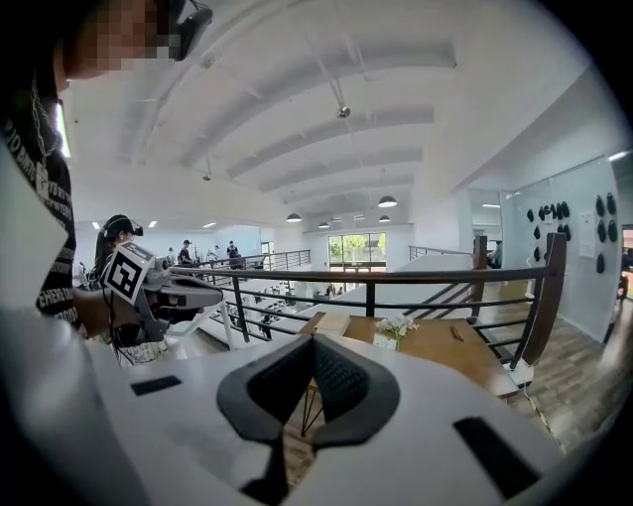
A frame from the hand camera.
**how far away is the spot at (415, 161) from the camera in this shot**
about 3.48 metres

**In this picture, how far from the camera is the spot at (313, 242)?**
about 6.61 metres

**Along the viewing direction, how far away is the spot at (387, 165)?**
about 3.95 metres

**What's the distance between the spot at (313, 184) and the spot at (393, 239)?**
about 4.16 metres

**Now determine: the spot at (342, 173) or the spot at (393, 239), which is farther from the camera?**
the spot at (393, 239)

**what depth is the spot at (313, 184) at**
about 5.25 metres

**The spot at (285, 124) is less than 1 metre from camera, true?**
no

